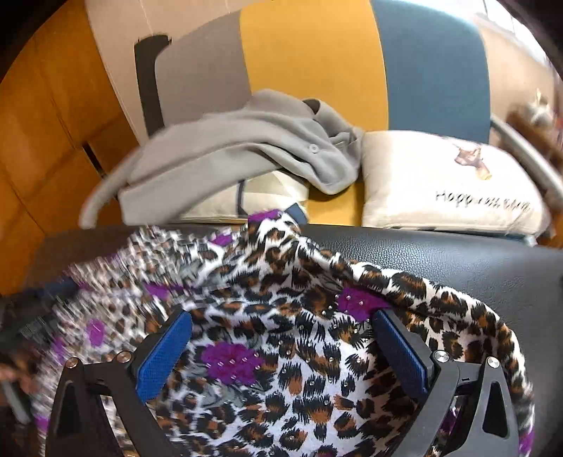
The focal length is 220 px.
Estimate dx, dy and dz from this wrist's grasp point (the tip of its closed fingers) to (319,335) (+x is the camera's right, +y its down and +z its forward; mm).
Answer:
(21, 14, -14)

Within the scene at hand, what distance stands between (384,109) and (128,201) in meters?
0.685

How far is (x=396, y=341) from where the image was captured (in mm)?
83

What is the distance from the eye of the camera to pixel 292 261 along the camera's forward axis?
0.136 metres

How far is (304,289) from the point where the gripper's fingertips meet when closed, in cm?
1.8

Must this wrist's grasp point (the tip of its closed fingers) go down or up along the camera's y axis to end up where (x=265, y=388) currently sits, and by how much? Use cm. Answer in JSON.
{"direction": "down", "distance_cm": 4.4}

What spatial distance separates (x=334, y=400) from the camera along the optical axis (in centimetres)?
9.3

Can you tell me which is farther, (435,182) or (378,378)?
(435,182)

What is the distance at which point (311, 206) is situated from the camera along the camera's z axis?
0.442 m

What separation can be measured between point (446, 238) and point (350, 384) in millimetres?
142

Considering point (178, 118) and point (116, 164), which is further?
point (116, 164)

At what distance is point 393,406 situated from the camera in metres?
0.080

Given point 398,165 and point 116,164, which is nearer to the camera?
point 398,165

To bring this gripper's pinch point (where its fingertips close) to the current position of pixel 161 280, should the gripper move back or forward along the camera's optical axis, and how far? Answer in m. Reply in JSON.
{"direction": "forward", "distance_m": 0.028}

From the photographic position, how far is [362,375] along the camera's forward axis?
0.320ft

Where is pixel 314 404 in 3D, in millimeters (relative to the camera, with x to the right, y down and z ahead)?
(18, 84, 94)

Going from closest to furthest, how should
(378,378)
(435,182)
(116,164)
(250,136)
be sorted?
(378,378) < (435,182) < (250,136) < (116,164)

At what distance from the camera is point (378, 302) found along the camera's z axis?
0.115 metres

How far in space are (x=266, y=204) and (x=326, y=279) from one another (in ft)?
0.922

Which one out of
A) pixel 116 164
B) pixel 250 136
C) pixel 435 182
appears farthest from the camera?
pixel 116 164

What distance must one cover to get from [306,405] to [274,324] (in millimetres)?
52

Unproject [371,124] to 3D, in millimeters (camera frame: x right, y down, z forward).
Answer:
(239, -325, 475)

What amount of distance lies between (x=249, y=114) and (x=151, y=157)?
0.279m

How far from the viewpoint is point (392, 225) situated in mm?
324

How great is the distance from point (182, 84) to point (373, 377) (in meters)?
0.829

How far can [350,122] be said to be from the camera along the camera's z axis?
0.486 m

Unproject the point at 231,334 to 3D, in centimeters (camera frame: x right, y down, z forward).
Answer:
(-3.2, 5.5, 12.8)
